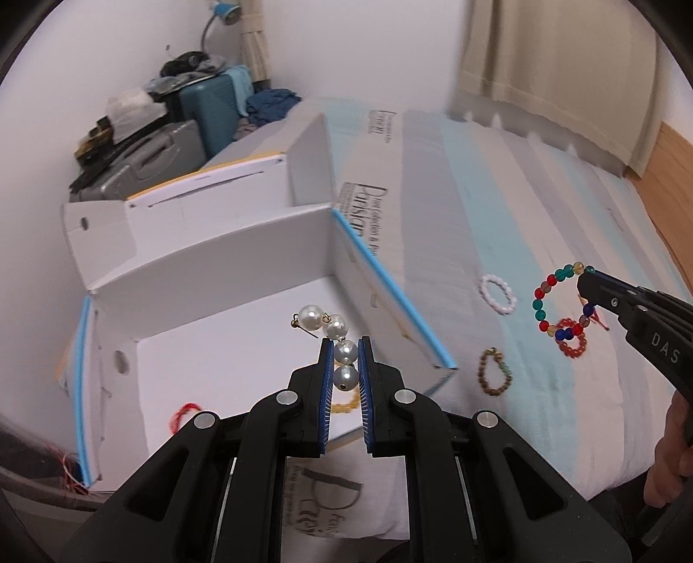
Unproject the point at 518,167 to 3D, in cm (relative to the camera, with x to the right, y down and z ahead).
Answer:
(61.0, -40.6, 73.9)

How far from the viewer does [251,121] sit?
2.924 feet

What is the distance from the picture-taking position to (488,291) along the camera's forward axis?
384 mm

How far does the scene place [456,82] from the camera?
2.798 ft

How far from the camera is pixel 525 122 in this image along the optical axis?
2.938 feet

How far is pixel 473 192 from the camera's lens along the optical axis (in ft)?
1.982

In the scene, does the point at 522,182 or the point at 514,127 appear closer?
the point at 522,182

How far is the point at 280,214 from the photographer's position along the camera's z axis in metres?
0.296

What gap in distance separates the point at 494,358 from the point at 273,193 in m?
0.477

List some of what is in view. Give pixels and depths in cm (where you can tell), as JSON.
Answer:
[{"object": "pearl earring", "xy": [336, 328], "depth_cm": 12.0}, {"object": "open white box", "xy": [208, 268], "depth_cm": 28.9}, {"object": "brown bead bracelet", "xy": [493, 372]}]

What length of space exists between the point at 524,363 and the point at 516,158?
0.849 m

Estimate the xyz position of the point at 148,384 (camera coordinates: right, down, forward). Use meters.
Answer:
(-0.262, 0.136, 0.262)

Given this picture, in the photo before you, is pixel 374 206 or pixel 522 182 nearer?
pixel 374 206

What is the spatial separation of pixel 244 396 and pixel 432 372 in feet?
0.682

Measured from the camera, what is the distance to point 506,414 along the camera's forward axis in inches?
10.22

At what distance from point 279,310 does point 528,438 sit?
377 mm

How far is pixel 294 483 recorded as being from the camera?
0.218 meters

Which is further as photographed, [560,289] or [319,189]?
[560,289]
